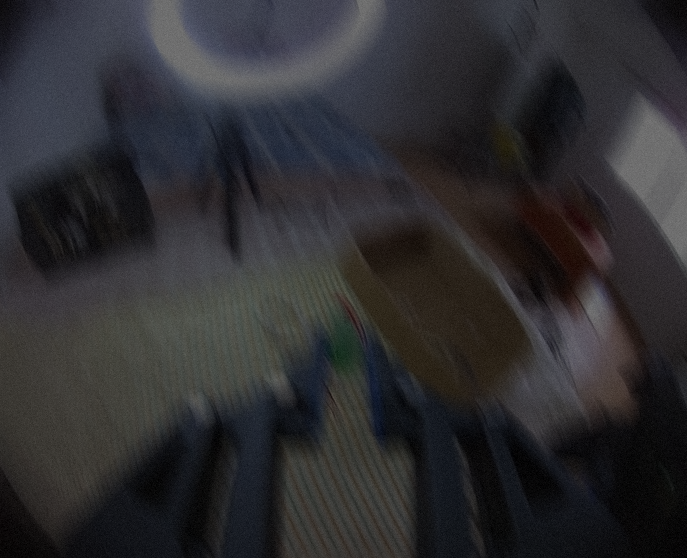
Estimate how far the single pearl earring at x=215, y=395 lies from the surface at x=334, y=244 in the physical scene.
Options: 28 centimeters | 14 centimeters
28 centimeters
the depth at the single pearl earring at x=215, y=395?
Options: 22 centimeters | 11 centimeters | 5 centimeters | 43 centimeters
22 centimeters
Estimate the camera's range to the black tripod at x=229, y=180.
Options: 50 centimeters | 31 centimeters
31 centimeters
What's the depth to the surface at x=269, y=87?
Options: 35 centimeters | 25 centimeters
25 centimeters
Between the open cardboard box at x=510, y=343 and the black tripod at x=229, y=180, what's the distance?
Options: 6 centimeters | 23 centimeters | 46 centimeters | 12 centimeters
46 centimeters
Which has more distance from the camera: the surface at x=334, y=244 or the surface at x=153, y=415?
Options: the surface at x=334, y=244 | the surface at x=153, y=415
the surface at x=334, y=244
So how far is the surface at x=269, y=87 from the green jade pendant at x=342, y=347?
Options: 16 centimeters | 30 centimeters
30 centimeters
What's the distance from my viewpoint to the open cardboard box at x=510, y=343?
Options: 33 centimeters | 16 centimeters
33 centimeters
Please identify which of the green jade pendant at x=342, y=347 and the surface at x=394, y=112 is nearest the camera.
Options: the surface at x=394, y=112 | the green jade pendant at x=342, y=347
the green jade pendant at x=342, y=347
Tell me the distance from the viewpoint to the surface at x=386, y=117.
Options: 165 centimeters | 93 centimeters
165 centimeters
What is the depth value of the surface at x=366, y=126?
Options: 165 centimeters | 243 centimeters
165 centimeters
